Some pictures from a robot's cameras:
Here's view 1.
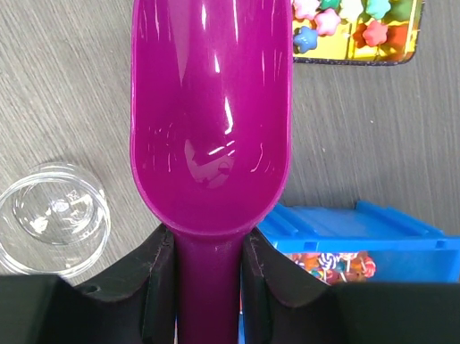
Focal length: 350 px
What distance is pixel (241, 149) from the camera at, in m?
I'd say 0.13 m.

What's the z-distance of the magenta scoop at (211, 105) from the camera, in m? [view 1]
It's 0.13 m away.

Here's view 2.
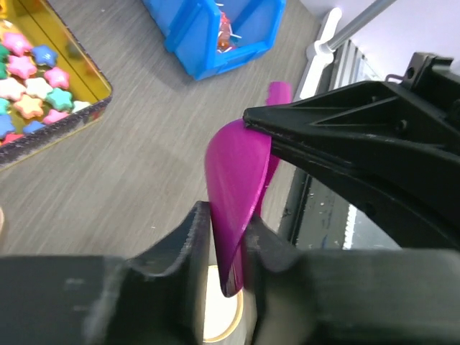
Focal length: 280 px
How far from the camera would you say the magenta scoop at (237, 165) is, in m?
0.13 m.

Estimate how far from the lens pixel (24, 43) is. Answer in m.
0.29 m, roughly.

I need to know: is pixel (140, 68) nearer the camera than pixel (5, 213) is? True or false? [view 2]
false

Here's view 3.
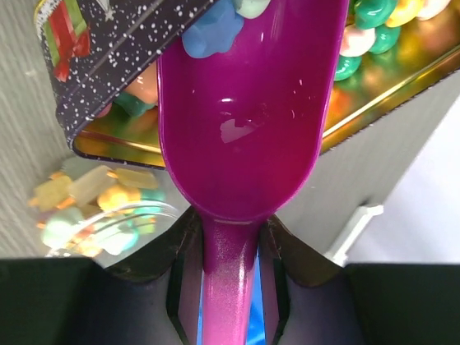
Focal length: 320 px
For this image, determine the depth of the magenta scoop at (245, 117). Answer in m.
Estimated at 0.12 m.

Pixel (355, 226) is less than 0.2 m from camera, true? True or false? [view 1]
false

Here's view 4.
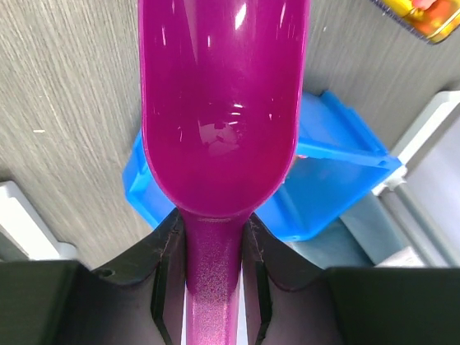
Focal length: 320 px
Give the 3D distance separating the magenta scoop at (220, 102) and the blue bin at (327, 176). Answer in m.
Best guess: 0.30 m.

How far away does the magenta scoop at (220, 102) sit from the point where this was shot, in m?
It's roughly 0.13 m from the lens.

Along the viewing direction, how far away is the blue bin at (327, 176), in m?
I'd say 0.40 m.

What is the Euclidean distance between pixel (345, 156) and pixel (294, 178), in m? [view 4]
0.16 m or so.

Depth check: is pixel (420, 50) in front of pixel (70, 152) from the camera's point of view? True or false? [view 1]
false

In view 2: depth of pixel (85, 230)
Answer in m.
0.29 m.

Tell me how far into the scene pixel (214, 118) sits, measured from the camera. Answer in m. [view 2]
Roughly 0.42 m.

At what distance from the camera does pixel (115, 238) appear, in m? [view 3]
The camera is 0.19 m from pixel (115, 238).

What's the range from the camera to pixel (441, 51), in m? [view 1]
Around 0.39 m.

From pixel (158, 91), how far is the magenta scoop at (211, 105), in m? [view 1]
Somewhere around 0.02 m.

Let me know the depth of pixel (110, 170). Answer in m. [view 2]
It's 0.32 m away.

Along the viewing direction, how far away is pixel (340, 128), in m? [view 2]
Depth: 0.14 m.

